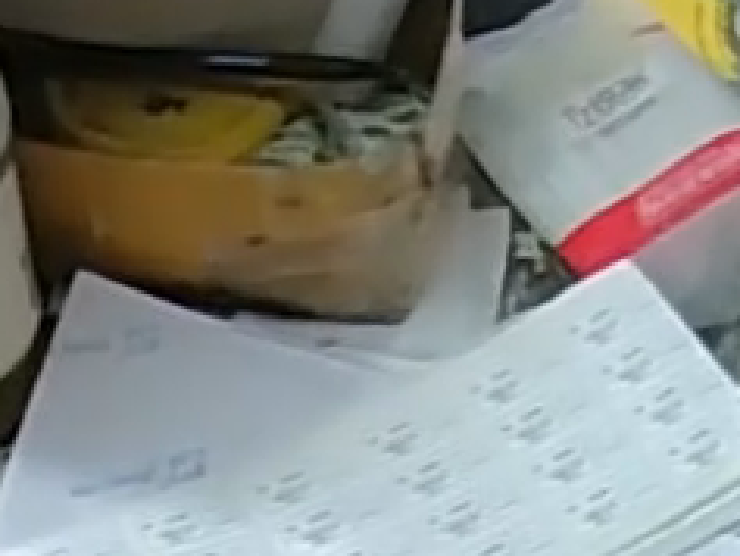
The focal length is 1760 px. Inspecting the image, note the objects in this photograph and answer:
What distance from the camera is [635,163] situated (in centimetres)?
68.7

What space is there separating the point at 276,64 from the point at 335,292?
0.095m

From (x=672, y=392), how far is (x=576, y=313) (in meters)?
0.048

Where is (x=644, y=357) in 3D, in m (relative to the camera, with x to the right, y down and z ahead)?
(0.098, 0.028, 0.621)

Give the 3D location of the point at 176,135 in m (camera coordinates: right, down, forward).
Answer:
(-0.070, -0.051, 0.640)

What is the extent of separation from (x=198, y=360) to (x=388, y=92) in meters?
0.130

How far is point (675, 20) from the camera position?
759 millimetres

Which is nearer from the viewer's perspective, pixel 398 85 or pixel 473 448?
pixel 473 448

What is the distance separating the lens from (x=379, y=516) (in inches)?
23.05

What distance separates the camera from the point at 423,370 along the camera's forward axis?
2.072 ft

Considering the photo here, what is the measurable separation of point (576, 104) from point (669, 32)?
70 mm

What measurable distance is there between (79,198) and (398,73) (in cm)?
13.8

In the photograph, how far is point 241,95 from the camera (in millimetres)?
663

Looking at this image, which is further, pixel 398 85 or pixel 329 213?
pixel 398 85

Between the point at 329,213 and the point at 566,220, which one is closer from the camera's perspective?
the point at 329,213

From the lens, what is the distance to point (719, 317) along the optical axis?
64.5cm

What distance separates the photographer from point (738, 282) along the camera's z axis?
65.3cm

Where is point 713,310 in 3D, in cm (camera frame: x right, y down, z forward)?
(12.7, 1.2, 64.3)

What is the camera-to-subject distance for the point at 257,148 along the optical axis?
0.650m

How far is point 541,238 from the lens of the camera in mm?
673

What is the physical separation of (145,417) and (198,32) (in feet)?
0.468
